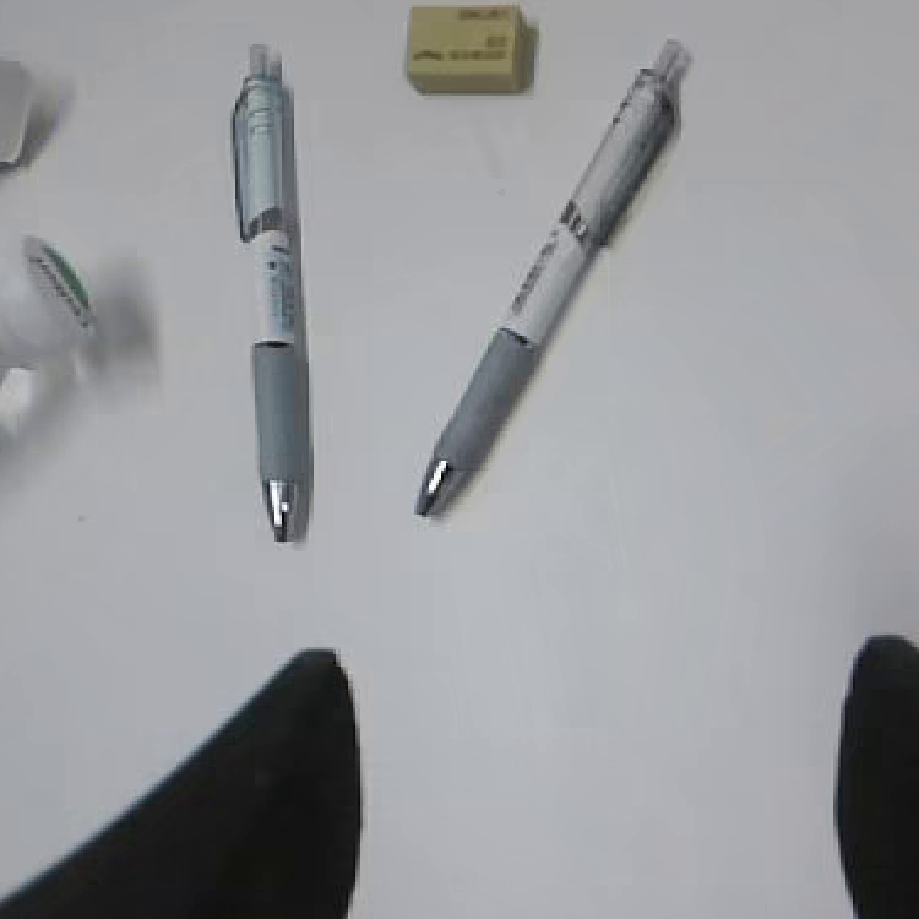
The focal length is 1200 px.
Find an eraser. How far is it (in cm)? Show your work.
Position in the image: (464, 47)
Endpoints: (408, 49), (533, 49)
Apparent span = 533 - 408 = 125 px
Real span ~ 3.5 cm
Distance = focal length * real span / apparent span = 1200 * 3.5 / 125 = 33.6 cm
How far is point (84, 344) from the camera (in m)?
0.350
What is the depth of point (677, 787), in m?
0.296
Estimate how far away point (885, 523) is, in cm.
29.9
